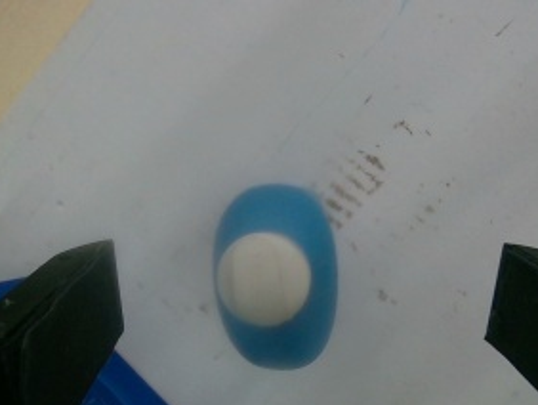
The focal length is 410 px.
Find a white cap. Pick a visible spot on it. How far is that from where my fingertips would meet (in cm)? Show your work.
Where the fingertips would meet: at (299, 253), depth ≈ 11.2 cm
White cap: at (262, 272), depth ≈ 13.8 cm
Ahead = object depth - fingertip depth = 13.8 - 11.2 = 2.6 cm
Right of the fingertips ≈ -1.0 cm
Down from the fingertips ≈ 0.8 cm
Distance = √(ahead² + right² + down²) = √(2.6² + (-1.0)² + 0.8²) = 2.9 cm
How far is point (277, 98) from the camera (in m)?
0.323
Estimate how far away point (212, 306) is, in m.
0.341
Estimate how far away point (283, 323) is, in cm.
14.6
